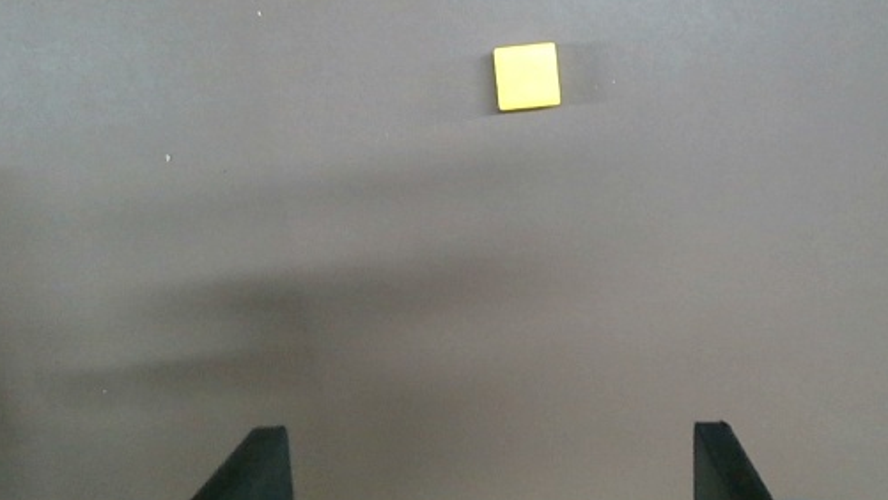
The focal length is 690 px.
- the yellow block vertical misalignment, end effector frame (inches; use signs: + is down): -3.9
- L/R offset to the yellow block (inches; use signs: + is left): -0.2
